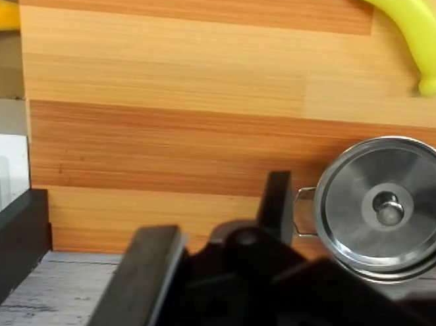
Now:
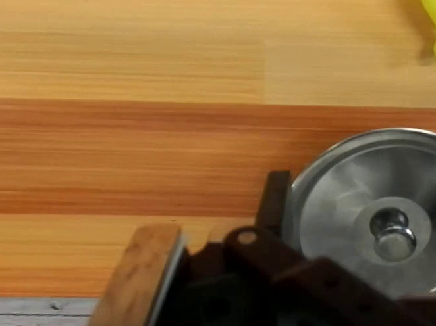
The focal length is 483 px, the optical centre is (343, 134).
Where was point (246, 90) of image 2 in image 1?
[291, 108]
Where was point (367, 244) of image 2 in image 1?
[370, 215]
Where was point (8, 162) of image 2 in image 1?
[118, 151]
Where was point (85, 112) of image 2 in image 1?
[178, 118]
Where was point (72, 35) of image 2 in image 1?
[177, 65]
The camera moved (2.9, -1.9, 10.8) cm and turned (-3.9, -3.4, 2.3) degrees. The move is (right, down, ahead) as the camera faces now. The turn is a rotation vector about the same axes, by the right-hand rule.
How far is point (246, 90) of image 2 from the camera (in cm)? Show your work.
Same point in image 1: (291, 108)
Lens distortion: small
With the camera's turn undone = (291, 108) rotated by (3.9, 3.4, -2.3) degrees = (318, 77)
Disparity in x = 318 - 246 = 72 px
Pixels from centre = 318 - 343 = -25 px
Depth = (focal length * move right - pixels from centre * move ahead) / disparity = (483 * 2.9 - (-25) * 10.8) / 72 = (1400.7 - (-270)) / 72 = 1670.7 / 72 = 23.2 cm
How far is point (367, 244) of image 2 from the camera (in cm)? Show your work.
Same point in image 1: (370, 215)
Lens distortion: small
With the camera's turn undone = (370, 215) rotated by (3.9, 3.4, -2.3) degrees = (401, 180)
Disparity in y = 180 - 244 = -64 px
Pixels from centre = 180 - 134 = 46 px
Depth = (focal length * move down - pixels from centre * move ahead) / disparity = (483 * (-1.9) - 46 * 10.8) / (-64) = (-917.7 - 496.8) / (-64) = -1414.5 / (-64) = 22.1 cm
